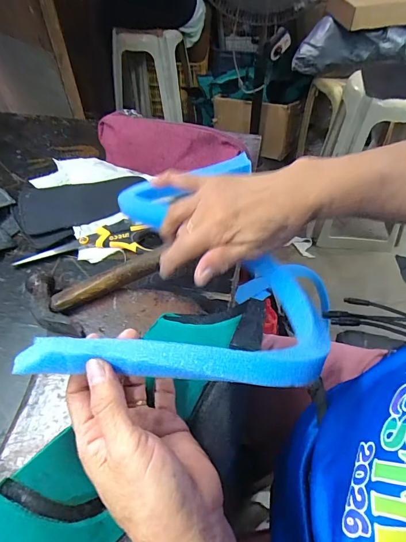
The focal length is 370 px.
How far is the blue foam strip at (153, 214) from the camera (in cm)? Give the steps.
Opposite edges: (17, 354), (328, 354)
True span ≈ 30.0 cm
Span in pixels = 328 - 17 = 311 px
Depth = focal length × true span / span in pixels = 370 × 30.0 / 311 = 35.7 cm
